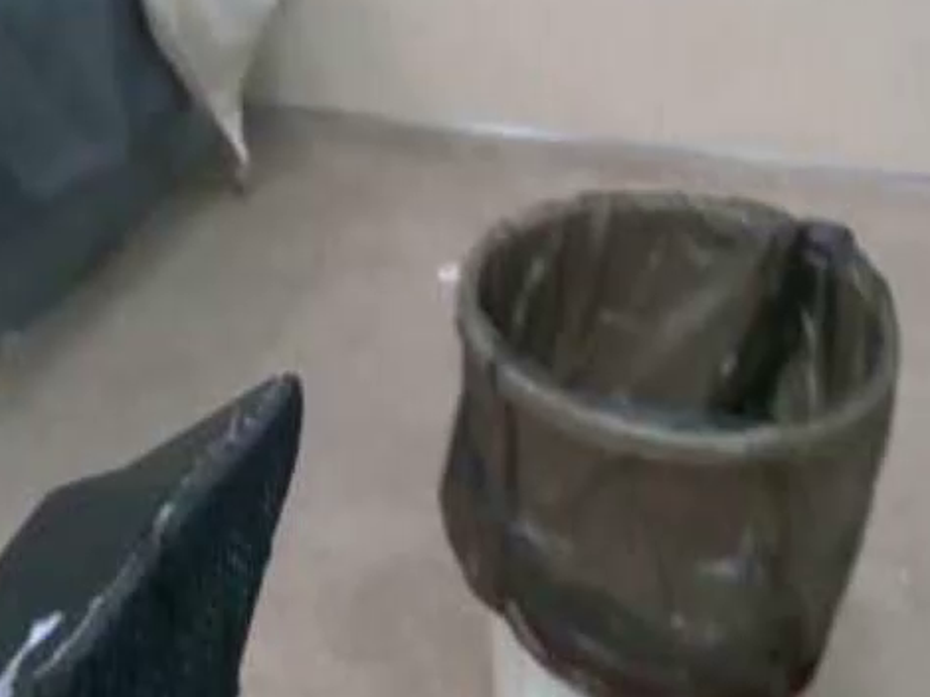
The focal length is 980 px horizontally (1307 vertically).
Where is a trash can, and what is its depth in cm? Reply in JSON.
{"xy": [681, 454], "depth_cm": 43.5}
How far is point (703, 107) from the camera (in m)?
1.479
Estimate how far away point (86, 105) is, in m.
0.959
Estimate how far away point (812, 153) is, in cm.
150.4
